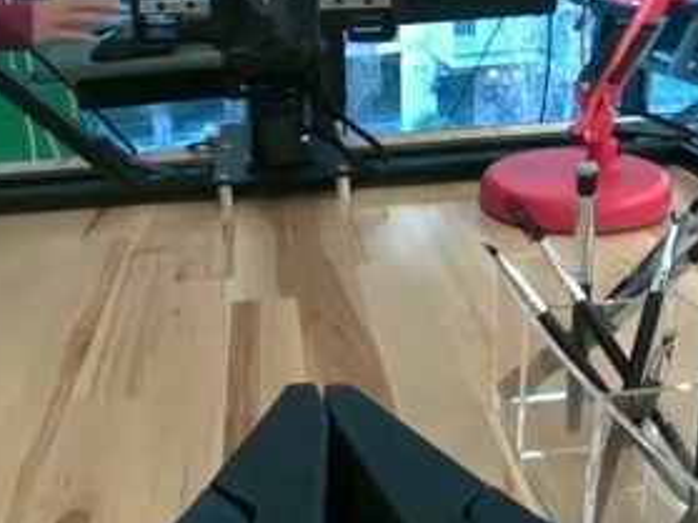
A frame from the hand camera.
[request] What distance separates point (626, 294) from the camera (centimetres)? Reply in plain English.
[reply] About 37.0 cm.
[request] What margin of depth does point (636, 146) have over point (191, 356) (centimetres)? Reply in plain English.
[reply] Around 30.8 cm, I think.
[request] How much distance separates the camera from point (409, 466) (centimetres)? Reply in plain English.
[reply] Roughly 8.1 cm from the viewpoint.
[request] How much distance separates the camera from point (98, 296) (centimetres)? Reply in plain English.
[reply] I'd say 56.0 cm.
